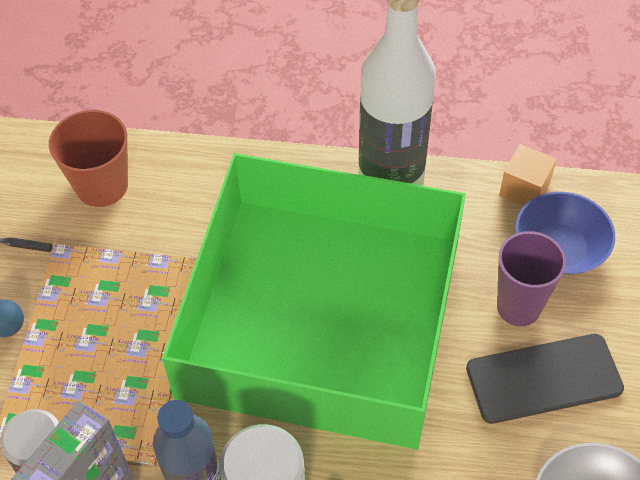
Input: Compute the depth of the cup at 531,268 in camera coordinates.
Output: The depth is 113.0cm.
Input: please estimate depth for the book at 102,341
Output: Roughly 112.6cm.
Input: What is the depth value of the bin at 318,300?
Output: Its depth is about 115.7cm.
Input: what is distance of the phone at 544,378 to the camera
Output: 109.7cm.
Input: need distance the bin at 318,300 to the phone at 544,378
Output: That's roughly 25.0cm.
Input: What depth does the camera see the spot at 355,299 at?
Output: The depth is 115.8cm.
